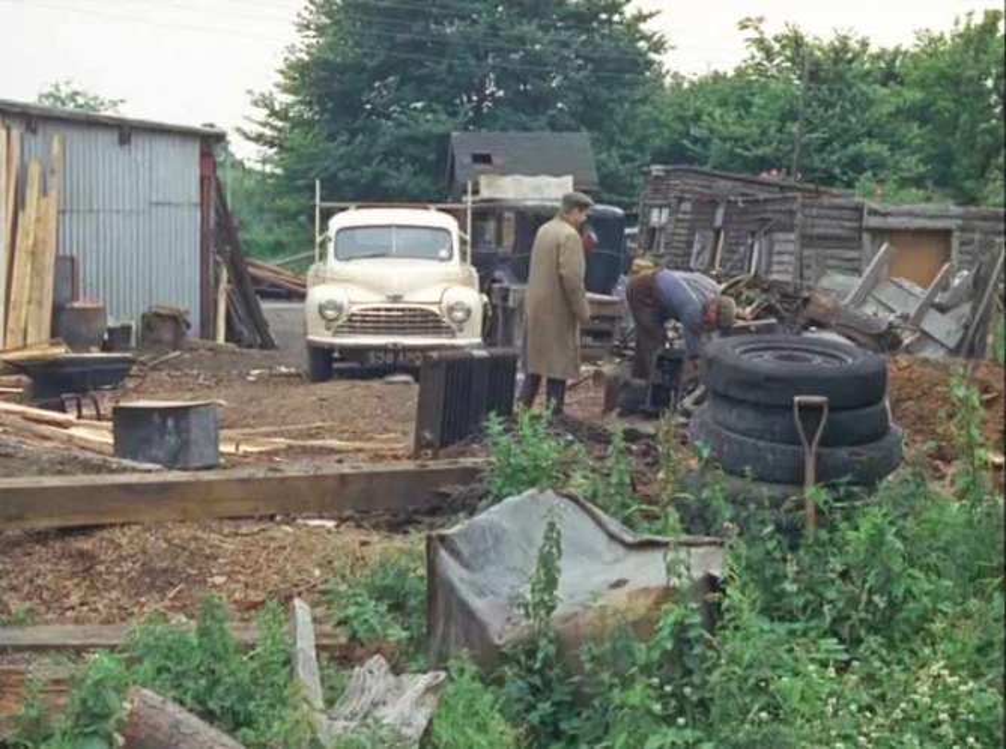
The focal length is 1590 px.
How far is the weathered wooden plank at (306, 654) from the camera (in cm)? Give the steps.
Endpoints: (298, 597), (314, 711)
Actual size ≈ 38.6 cm
Size in the image = √((314 − 298)² + (711 − 597)²) = 115 px
Depth = focal length × actual size ÷ size in the image = 1590 × 38.6 ÷ 115 = 533.7 cm
